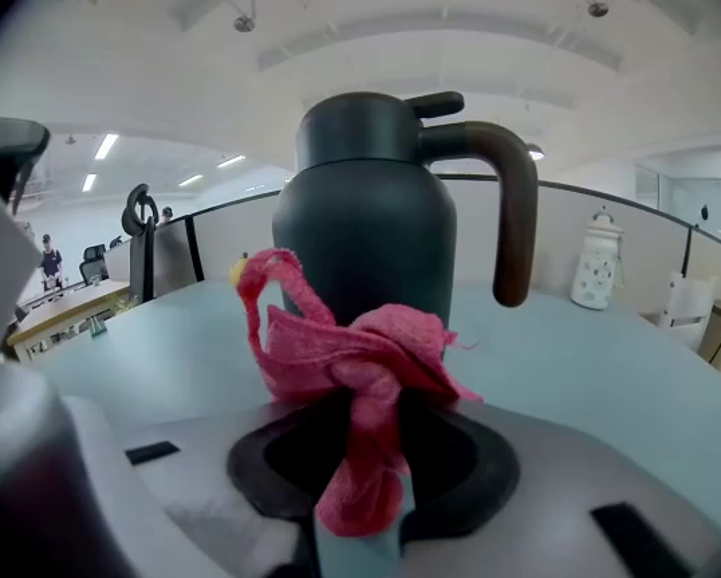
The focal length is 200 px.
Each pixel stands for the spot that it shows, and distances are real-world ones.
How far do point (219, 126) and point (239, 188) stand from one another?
3184mm

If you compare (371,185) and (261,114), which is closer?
(371,185)

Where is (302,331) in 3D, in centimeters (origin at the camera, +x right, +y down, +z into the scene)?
(-2.9, 2.1, 9.8)

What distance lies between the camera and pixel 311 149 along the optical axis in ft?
0.343

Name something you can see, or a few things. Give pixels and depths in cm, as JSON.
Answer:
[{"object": "kettle", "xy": [365, 216], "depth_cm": 9.1}, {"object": "cloth", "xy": [354, 358], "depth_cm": 9.7}]

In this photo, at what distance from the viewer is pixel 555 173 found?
2.873 meters

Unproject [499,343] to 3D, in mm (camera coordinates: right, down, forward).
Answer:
(173, 70, 216)

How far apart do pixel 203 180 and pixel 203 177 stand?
0.120 meters

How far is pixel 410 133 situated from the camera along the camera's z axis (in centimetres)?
9.7

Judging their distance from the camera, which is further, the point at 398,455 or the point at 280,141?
the point at 280,141

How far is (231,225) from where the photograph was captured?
0.577 metres

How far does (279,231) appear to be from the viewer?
0.116 metres

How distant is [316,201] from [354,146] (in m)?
0.037

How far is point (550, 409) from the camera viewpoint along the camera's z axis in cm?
11.3

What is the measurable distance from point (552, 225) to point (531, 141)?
536.6 cm

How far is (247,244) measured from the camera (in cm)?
57.8

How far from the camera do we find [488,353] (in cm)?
20.5

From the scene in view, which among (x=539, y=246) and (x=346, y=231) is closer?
(x=346, y=231)
